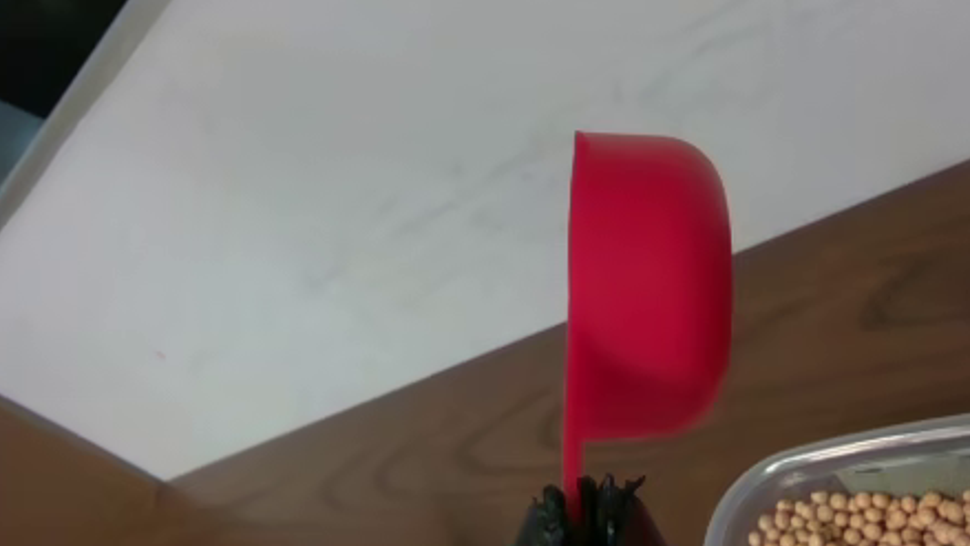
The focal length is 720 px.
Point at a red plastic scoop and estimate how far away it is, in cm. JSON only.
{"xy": [648, 219], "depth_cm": 9.7}
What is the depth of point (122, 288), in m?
0.70
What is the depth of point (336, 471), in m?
0.71
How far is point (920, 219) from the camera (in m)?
0.42
